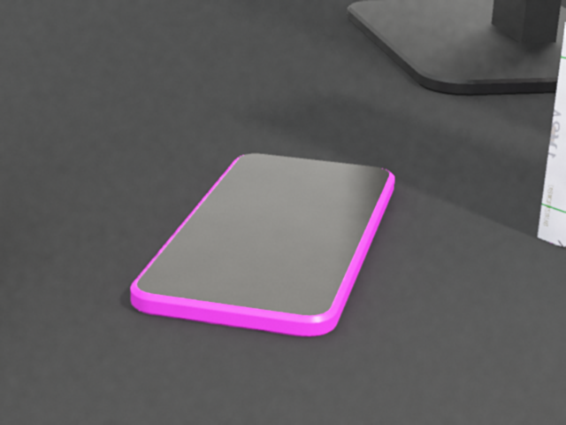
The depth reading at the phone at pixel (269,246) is 45 cm.
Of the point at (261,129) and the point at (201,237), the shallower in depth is the point at (201,237).
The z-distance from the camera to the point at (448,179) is 55 cm.
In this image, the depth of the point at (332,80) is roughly 70 cm.
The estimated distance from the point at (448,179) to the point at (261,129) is 11 cm.
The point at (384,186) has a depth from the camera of 52 cm.
